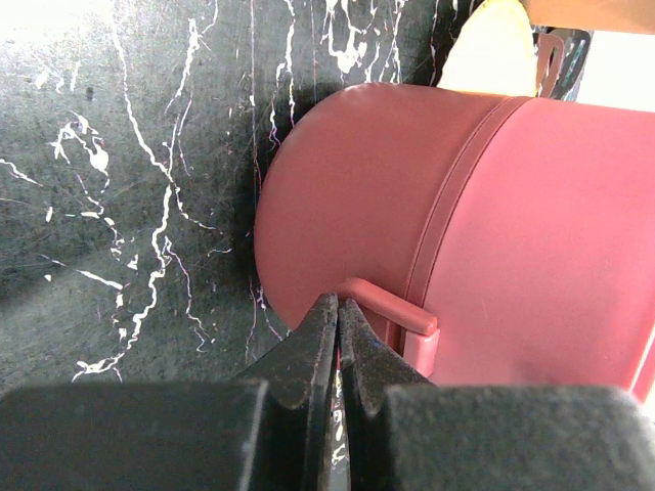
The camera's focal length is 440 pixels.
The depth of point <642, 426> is 3 cm.
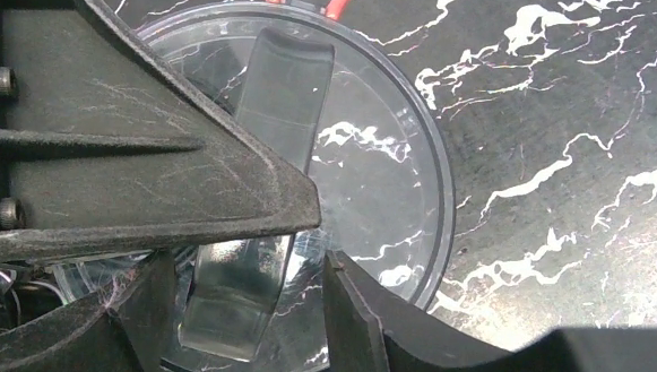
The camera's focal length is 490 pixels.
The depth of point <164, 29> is 18 cm.
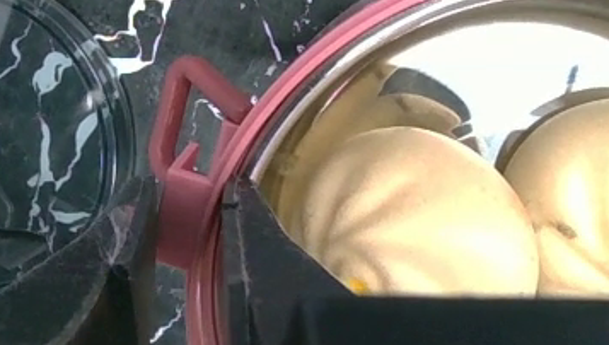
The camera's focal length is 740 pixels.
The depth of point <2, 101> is 31 cm.
